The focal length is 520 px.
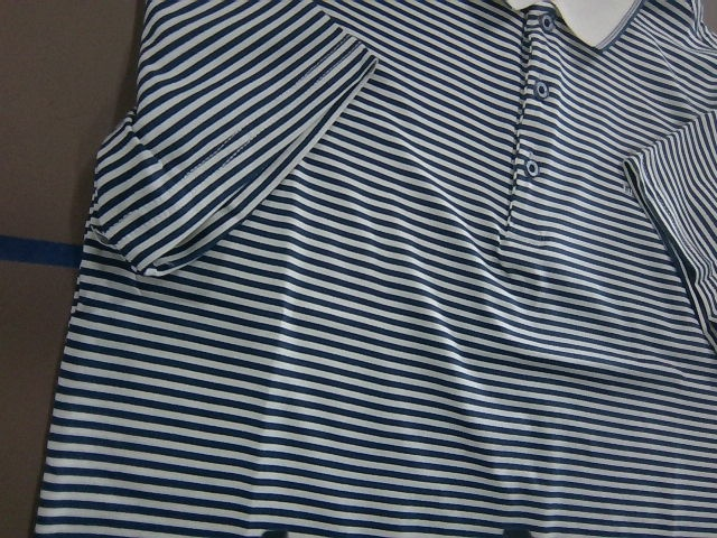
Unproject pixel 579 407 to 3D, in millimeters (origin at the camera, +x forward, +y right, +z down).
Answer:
(308, 131, 80)

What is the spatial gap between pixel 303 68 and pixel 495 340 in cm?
17.8

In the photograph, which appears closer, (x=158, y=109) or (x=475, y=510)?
(x=158, y=109)

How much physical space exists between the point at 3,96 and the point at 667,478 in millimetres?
412

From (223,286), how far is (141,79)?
0.10 m

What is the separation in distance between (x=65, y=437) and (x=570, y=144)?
31.8cm

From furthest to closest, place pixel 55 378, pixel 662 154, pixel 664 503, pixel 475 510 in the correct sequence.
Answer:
pixel 662 154, pixel 664 503, pixel 475 510, pixel 55 378

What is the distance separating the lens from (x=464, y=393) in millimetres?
278

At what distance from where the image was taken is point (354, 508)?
253 millimetres

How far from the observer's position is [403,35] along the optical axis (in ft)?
0.97

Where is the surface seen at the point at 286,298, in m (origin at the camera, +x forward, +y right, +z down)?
(0.251, -0.035, 0.013)

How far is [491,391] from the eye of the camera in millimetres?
289

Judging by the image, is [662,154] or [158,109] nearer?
[158,109]

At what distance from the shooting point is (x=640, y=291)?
0.34 metres

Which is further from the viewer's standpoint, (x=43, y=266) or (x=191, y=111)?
(x=191, y=111)

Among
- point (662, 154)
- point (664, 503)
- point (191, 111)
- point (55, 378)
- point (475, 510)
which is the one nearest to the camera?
point (55, 378)

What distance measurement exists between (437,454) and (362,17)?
0.24 m

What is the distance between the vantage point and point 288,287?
9.92 inches

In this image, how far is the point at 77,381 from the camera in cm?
21.5

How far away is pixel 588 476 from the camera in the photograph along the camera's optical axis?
303 mm

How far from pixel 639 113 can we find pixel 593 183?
73mm

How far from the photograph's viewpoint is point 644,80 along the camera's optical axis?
1.208 ft

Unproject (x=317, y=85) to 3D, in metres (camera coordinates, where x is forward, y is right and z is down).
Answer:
(0.268, -0.021, -0.096)
